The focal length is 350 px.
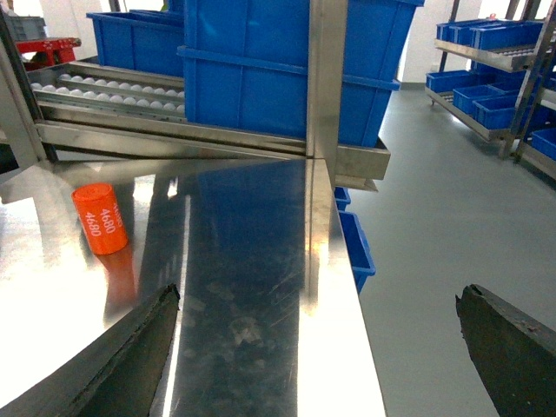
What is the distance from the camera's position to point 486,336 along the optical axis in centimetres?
8.5

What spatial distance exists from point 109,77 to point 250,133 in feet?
2.20

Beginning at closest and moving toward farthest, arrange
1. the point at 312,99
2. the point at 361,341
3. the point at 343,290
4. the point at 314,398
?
the point at 314,398 → the point at 361,341 → the point at 343,290 → the point at 312,99

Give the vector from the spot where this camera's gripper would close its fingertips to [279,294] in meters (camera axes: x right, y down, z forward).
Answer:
(-0.015, 0.067, 0.293)

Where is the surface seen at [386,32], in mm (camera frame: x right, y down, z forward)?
(203, -367, 694)

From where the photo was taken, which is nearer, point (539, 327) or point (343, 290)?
point (539, 327)

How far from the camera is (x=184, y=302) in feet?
1.26

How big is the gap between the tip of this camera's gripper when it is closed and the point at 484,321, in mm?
43

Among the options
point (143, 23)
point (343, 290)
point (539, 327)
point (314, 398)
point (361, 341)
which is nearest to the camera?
point (539, 327)

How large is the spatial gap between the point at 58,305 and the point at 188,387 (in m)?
0.19

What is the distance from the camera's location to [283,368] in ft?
1.02

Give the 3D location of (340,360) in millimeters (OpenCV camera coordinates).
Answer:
(51, 134, 318)

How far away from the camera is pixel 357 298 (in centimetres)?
38.8

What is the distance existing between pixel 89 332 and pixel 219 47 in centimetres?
61.3

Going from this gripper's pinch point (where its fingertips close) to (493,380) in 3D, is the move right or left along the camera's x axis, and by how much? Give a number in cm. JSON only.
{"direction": "right", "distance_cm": 4.3}

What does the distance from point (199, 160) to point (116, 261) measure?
1.145ft

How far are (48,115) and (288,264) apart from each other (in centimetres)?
67.4

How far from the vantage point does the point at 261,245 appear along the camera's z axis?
18.78 inches

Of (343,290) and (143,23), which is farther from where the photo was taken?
(143,23)

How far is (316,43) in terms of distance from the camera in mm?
633

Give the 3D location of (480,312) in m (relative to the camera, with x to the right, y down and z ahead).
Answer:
(0.049, 0.024, 0.086)

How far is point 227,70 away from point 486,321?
76.8cm

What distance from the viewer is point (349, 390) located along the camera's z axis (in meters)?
0.29

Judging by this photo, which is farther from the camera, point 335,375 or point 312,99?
point 312,99

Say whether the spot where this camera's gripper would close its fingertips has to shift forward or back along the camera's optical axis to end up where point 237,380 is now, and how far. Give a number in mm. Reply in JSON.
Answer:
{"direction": "forward", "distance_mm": 201}

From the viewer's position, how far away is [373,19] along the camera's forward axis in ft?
2.24

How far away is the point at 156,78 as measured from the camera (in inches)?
44.94
